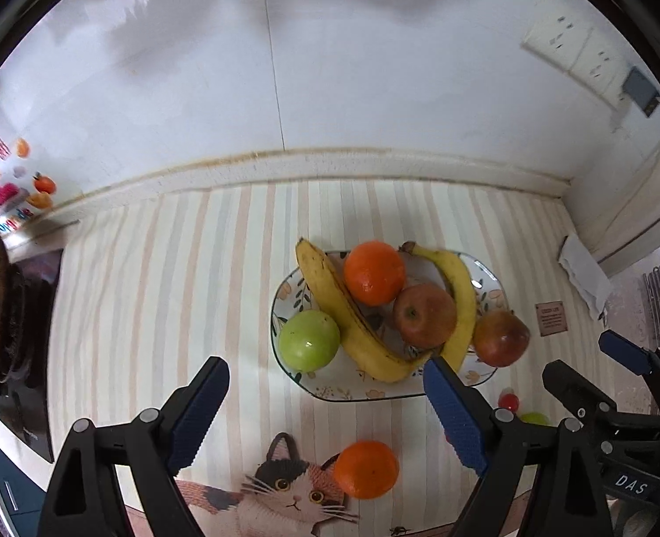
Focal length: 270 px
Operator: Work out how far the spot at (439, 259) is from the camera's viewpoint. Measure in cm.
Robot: 28.2 centimeters.
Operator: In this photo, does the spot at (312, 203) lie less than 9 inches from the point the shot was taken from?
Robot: Nope.
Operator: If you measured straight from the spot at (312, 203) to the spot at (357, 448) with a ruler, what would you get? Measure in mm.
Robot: 297 millimeters.
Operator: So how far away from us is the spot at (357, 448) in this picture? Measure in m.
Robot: 0.213 meters.
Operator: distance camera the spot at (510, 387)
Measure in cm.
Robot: 26.4 centimeters.
